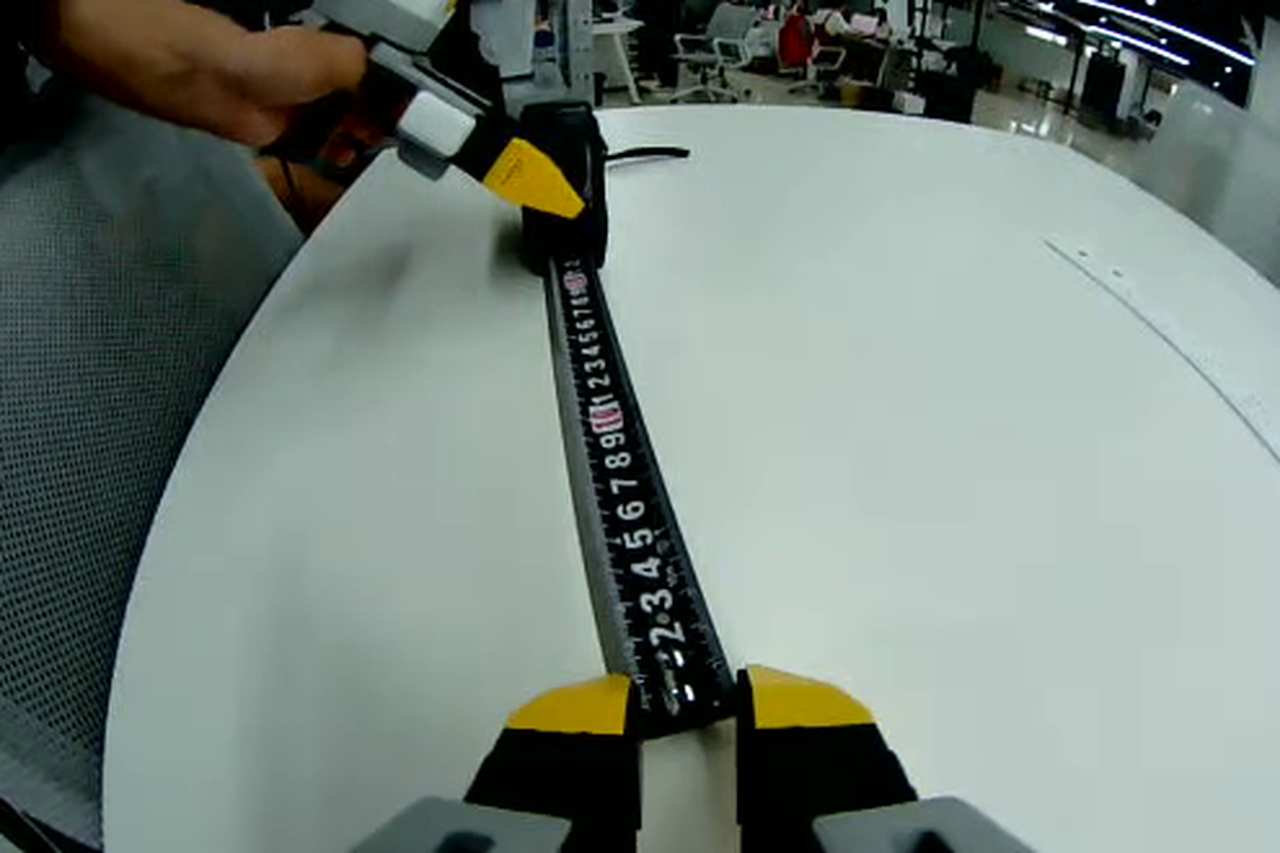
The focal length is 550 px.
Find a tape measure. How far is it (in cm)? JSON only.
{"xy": [652, 619], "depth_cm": 12.8}
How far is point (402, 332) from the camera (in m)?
0.241
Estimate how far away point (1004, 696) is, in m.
0.123
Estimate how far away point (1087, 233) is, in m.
0.406
